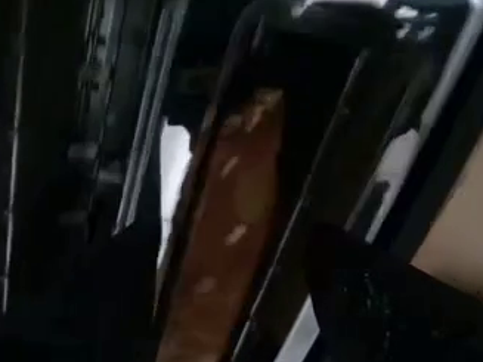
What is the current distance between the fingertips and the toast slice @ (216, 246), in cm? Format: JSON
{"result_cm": 0.9}

